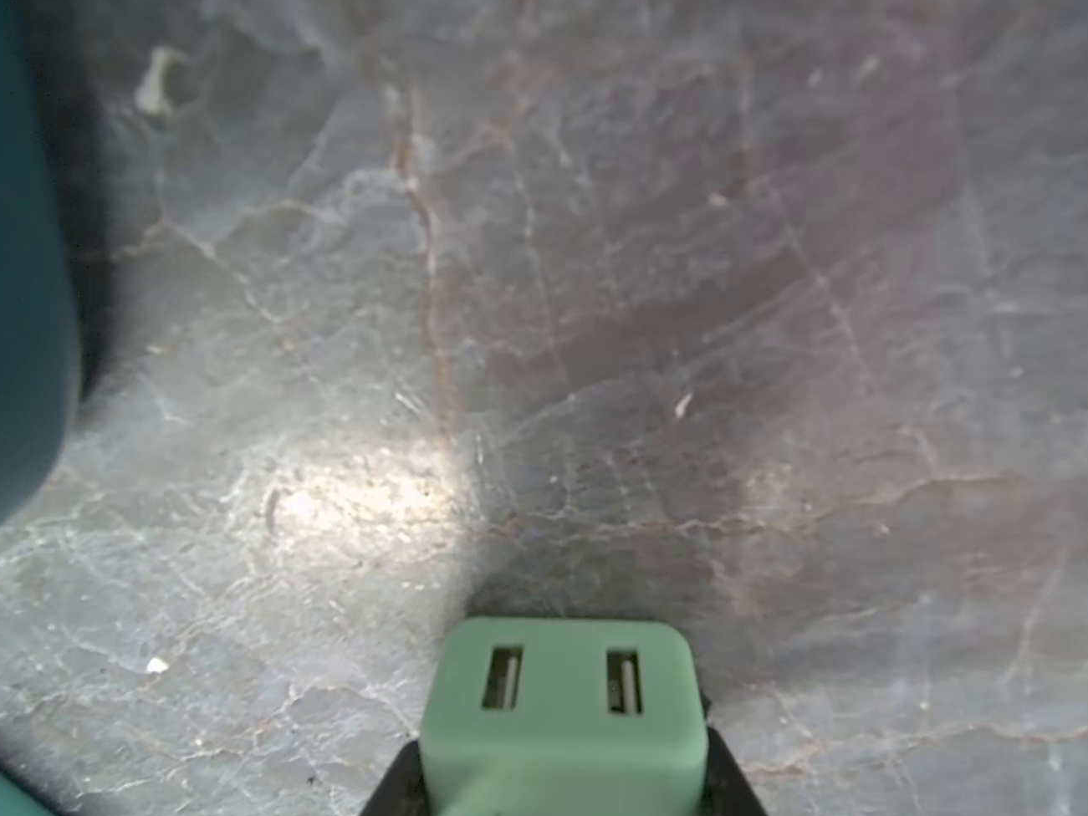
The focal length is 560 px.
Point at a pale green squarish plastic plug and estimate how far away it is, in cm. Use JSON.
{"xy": [562, 726], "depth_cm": 7.5}
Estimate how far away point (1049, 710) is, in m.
0.10
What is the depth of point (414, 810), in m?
0.08
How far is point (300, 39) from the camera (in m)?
0.06
